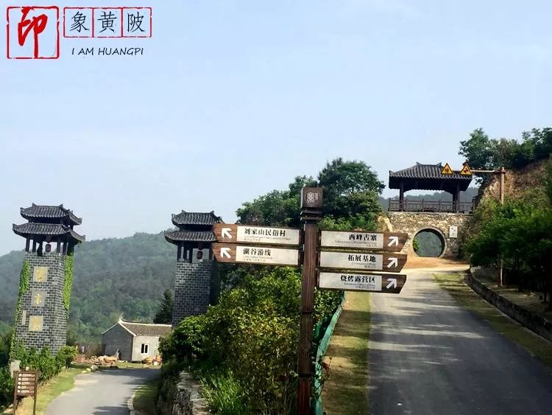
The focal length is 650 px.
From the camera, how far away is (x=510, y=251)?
23.8 metres

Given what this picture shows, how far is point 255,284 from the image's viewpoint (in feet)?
80.1

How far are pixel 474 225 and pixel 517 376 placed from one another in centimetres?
3492

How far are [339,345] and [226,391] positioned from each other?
6.61 meters

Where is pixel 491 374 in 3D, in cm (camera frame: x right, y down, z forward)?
(488, 379, 1478)

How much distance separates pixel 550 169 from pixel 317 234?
45.7 feet

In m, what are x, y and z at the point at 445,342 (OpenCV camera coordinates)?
(4.92, 3.90, 18.91)

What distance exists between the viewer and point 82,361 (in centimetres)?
6056

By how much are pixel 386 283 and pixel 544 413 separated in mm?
5572

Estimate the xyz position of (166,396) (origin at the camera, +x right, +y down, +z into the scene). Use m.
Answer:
(-4.38, 7.55, 26.12)

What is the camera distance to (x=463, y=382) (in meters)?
14.0

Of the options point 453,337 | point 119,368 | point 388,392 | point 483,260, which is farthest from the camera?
point 119,368

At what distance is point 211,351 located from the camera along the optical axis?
60.8ft

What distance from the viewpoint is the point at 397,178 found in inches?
2019

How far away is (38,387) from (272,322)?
3243 cm

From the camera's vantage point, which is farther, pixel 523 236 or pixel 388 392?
pixel 523 236

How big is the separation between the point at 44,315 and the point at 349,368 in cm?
3673

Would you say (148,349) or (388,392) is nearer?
(388,392)

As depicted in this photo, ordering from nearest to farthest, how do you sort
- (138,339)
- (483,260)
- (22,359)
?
(483,260), (22,359), (138,339)

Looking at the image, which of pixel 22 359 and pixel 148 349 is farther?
pixel 148 349

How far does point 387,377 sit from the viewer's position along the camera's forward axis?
47.2 feet

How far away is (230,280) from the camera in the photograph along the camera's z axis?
48.4 m

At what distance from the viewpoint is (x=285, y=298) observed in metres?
21.2
